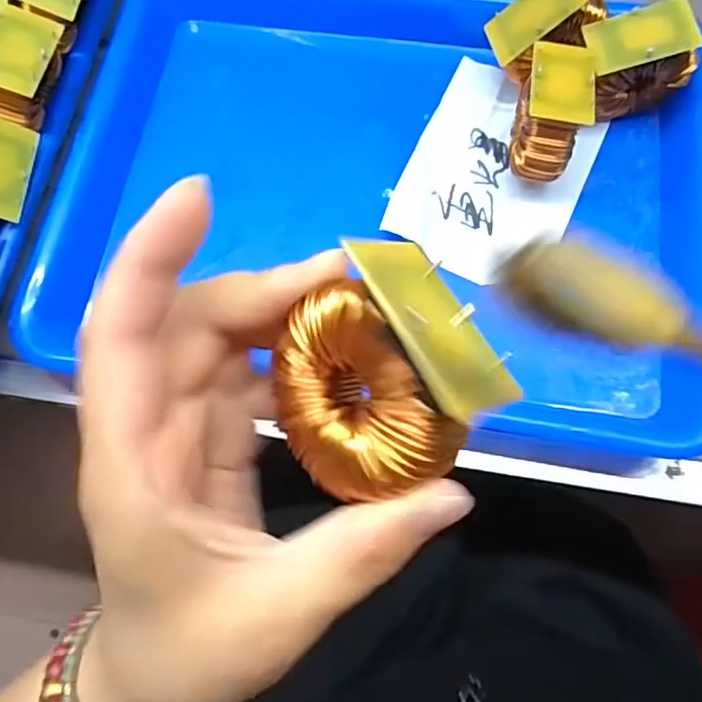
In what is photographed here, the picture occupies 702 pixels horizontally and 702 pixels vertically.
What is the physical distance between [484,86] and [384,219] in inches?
4.27

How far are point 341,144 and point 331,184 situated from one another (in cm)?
2.9

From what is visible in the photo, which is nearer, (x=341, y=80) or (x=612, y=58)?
(x=612, y=58)

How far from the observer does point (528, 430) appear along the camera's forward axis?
26.1 centimetres

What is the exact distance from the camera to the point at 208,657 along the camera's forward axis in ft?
0.477

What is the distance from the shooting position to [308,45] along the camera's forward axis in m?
0.350

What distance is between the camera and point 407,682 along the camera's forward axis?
34.3 centimetres

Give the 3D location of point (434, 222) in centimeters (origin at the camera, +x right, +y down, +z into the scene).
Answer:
(4.6, -7.1, 30.7)

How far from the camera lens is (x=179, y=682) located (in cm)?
14.9

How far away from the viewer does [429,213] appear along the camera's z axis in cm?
30.8

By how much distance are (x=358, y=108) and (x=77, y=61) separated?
0.161 meters

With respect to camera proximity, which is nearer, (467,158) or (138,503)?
(138,503)

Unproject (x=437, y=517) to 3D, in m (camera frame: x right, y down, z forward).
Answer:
(0.021, 0.039, 0.141)

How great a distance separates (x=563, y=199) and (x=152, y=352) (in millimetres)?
250

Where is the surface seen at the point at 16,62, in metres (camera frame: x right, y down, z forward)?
(-0.165, -0.144, 0.286)

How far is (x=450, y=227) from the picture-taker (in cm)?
30.8

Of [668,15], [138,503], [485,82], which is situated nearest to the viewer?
[138,503]

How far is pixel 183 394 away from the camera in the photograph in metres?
0.156

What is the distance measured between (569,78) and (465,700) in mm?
339

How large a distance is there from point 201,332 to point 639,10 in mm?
269

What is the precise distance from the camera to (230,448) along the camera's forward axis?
7.11 inches

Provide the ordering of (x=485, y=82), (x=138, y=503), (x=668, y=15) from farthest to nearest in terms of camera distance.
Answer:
(x=485, y=82)
(x=668, y=15)
(x=138, y=503)
